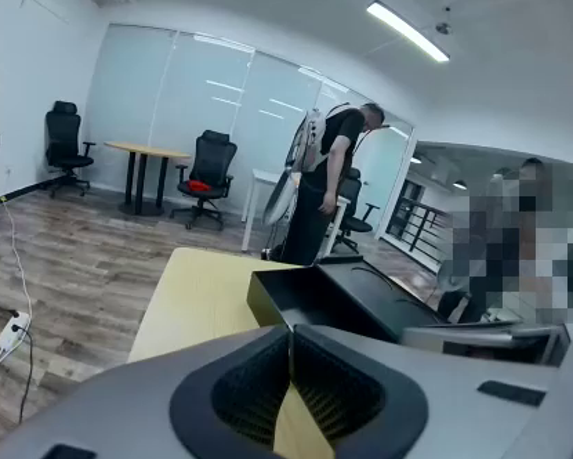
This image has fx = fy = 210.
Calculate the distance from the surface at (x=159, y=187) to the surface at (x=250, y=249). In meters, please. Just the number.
1.5
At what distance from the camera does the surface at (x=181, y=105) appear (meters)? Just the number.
2.4
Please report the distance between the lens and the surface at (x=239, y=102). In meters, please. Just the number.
2.6
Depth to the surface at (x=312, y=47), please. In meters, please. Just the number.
2.5
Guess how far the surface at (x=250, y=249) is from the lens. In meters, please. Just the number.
2.1
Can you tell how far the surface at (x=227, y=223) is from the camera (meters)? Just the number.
2.6
